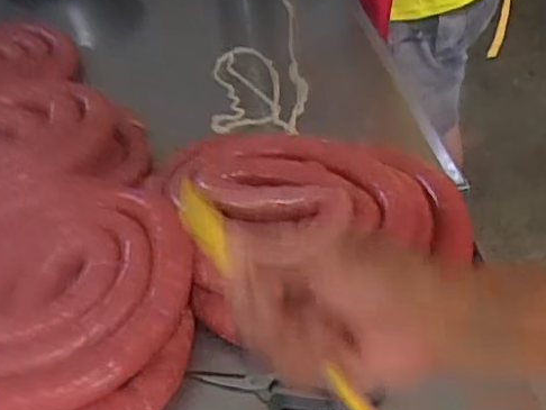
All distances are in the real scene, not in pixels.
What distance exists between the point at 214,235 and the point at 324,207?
362 mm

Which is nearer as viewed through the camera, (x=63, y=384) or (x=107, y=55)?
(x=63, y=384)

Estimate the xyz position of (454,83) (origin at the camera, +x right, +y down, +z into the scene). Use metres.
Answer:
(0.375, -0.249, 1.410)

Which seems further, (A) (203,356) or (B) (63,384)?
(A) (203,356)

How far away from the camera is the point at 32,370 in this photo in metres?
0.622

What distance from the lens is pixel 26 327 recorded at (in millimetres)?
645

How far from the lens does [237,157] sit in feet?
2.756

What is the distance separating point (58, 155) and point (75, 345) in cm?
26.7

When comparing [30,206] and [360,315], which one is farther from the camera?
[30,206]

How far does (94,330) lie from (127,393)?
6.5cm

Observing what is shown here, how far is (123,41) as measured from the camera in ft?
5.243

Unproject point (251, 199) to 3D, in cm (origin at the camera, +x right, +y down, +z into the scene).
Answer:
(-2.1, -0.5, 74.2)

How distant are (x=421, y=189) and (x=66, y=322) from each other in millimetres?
386

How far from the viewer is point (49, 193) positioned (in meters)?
0.779

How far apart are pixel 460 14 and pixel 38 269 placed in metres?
0.881

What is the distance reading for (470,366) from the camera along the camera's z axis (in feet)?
1.121

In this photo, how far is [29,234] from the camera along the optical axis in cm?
71.9

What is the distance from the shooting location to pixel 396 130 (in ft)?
4.571

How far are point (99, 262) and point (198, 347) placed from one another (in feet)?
0.402

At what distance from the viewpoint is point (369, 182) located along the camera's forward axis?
771 millimetres

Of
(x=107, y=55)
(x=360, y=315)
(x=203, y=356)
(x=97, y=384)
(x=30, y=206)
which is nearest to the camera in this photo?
(x=360, y=315)

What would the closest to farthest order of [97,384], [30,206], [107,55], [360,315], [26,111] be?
1. [360,315]
2. [97,384]
3. [30,206]
4. [26,111]
5. [107,55]

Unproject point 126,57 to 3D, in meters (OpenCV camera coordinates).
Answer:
(-0.306, -0.311, 1.571)
